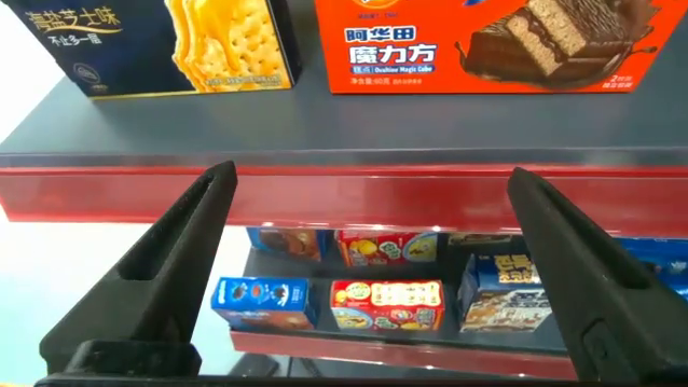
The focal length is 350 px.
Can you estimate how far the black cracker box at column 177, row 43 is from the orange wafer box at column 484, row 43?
~17.9 centimeters
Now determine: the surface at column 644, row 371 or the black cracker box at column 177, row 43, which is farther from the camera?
the black cracker box at column 177, row 43
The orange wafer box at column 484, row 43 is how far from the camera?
~20.0 centimeters
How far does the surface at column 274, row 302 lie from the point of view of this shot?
~46.9 centimeters
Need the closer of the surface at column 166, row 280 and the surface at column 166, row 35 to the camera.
the surface at column 166, row 280
